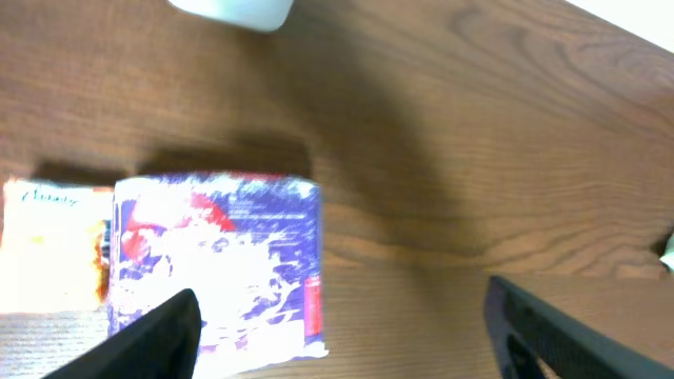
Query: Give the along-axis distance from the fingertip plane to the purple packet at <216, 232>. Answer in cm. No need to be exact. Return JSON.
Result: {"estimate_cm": 10}
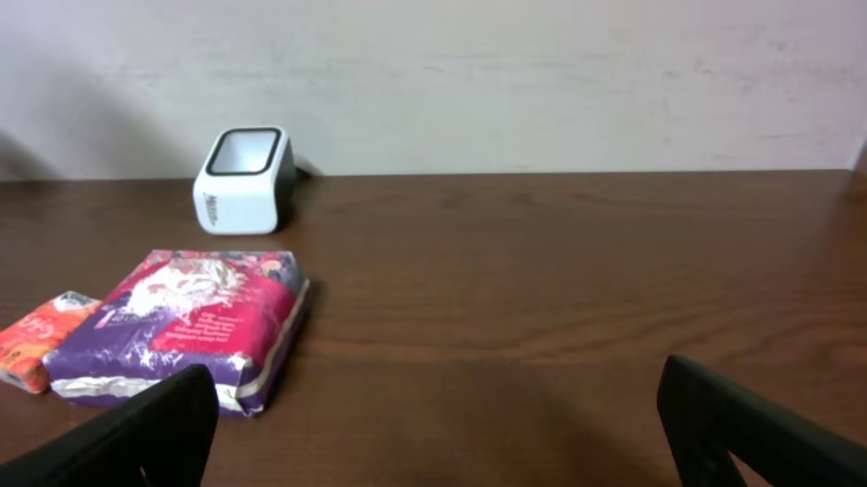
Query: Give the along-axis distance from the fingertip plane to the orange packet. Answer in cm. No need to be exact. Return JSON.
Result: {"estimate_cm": 18}
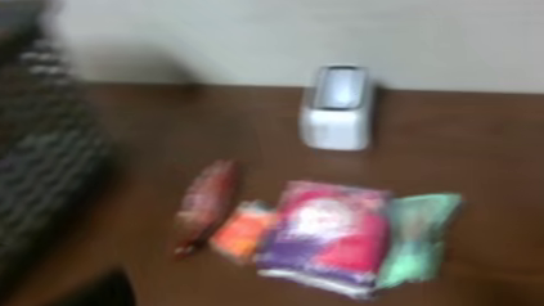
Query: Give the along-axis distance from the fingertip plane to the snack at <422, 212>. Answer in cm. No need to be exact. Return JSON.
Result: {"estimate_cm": 34}
